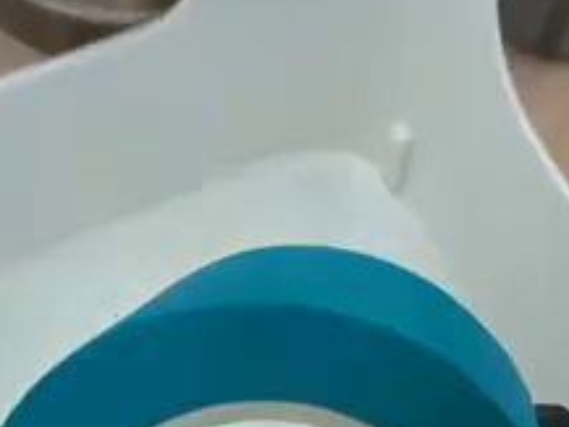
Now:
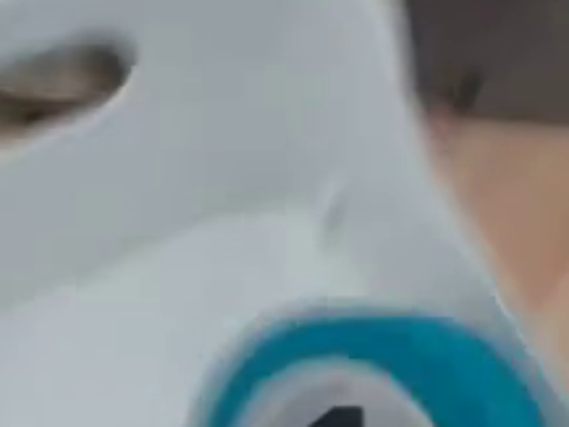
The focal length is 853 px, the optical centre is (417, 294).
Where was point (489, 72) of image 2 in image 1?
out of view
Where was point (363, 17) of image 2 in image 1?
out of view
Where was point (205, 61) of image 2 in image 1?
out of view
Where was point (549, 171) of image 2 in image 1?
out of view
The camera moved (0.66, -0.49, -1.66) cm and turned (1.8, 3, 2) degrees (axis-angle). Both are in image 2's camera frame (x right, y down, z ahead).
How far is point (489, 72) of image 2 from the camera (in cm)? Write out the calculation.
Same point in image 1: out of view, so can't triangulate
Estimated depth: about 21.8 cm
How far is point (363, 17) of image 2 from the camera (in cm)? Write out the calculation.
Same point in image 1: out of view, so can't triangulate
Estimated depth: about 14.3 cm
